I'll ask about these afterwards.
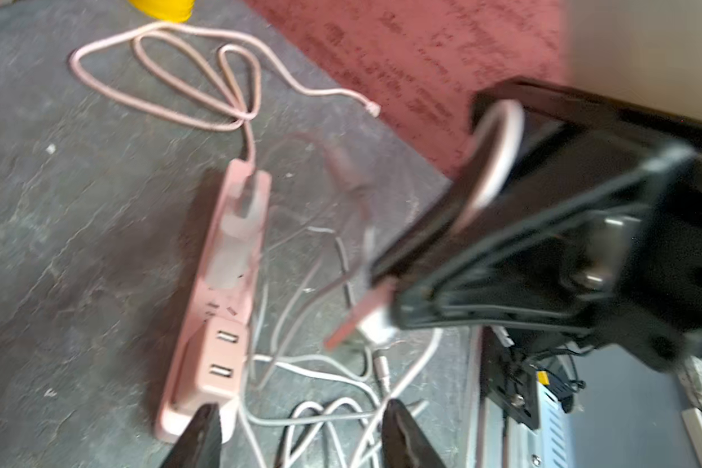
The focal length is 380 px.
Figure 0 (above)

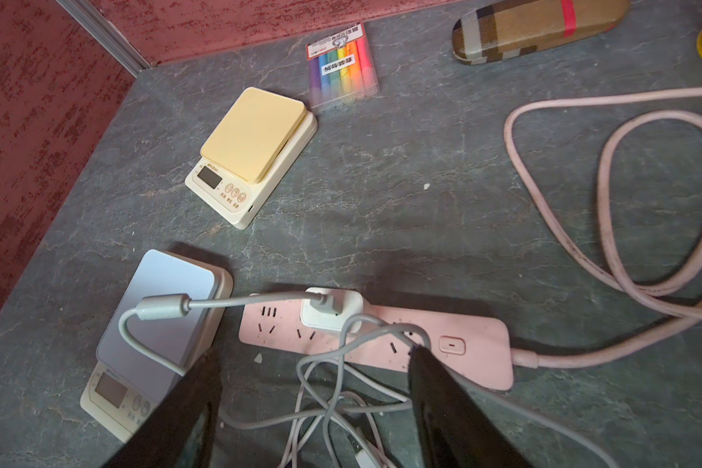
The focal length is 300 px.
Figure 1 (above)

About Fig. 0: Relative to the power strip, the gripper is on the right.
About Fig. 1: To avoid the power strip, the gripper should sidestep left.
